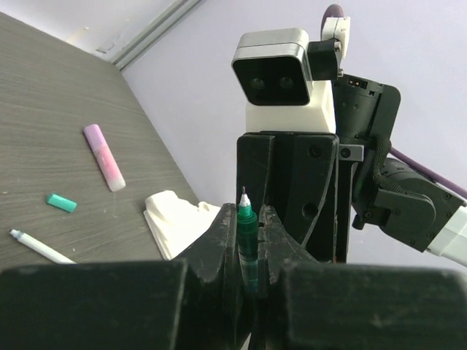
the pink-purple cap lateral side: left
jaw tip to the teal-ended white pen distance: 274 mm
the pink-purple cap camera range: 486 mm
